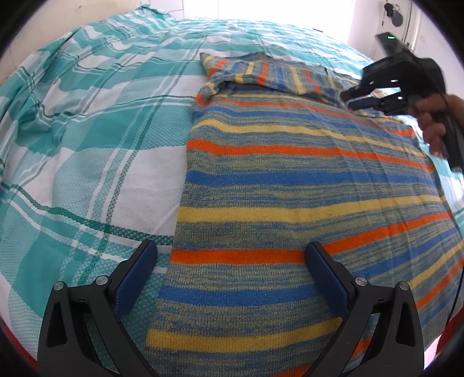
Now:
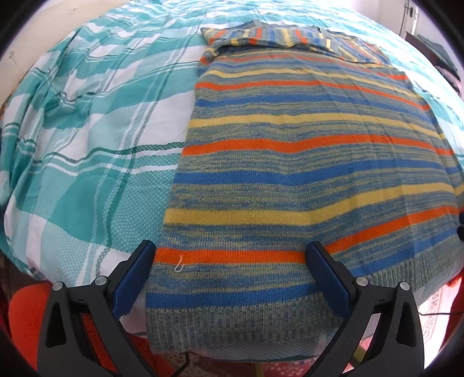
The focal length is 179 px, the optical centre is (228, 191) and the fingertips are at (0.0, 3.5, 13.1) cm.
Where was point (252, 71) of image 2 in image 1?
[260, 125]
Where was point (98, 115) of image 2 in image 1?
[68, 151]
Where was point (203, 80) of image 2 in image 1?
[198, 133]
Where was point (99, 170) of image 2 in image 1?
[63, 248]
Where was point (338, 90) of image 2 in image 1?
[358, 163]
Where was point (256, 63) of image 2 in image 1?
[264, 112]
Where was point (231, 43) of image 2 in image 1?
[235, 80]
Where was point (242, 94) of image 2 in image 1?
[249, 167]
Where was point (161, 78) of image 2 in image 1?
[145, 115]
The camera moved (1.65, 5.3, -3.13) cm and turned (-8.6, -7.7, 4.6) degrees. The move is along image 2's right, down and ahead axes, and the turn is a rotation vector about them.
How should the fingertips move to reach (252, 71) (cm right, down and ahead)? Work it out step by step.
Same point in image 1: (260, 125)
Lens distortion: too large to triangulate
Estimated depth ≈ 17.0 cm
Right of the camera ≈ 2.6 cm
Down from the camera ≈ -13.8 cm
From the fingertips = (right, down, depth) - fingertips = (2.6, -13.8, 17.0) - (0.0, 3.5, 13.1) = (2.6, -17.3, 3.9) cm
Would closing now pinch that exact spot? no
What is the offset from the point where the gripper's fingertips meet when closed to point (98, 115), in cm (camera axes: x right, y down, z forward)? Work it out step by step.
Same point in image 1: (68, 151)
Lens distortion: too large to triangulate
Estimated depth ≈ 18.9 cm
Right of the camera ≈ -18.8 cm
Down from the camera ≈ -10.9 cm
From the fingertips = (right, down, depth) - fingertips = (-18.8, -10.9, 18.9) - (0.0, 3.5, 13.1) = (-18.8, -14.4, 5.8) cm
Would closing now pinch that exact spot? no
